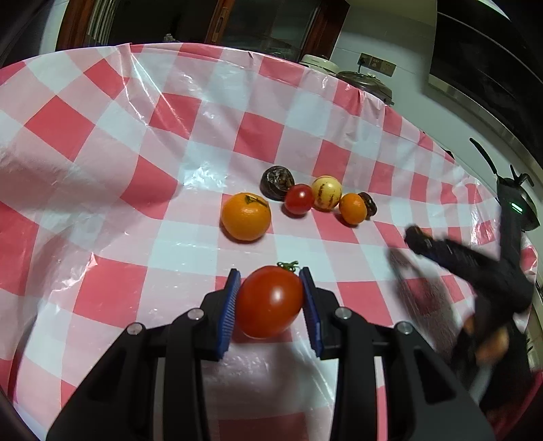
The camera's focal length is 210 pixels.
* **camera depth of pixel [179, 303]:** 129 mm
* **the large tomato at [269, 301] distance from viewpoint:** 88 mm
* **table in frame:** yes
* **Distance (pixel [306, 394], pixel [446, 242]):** 197 mm
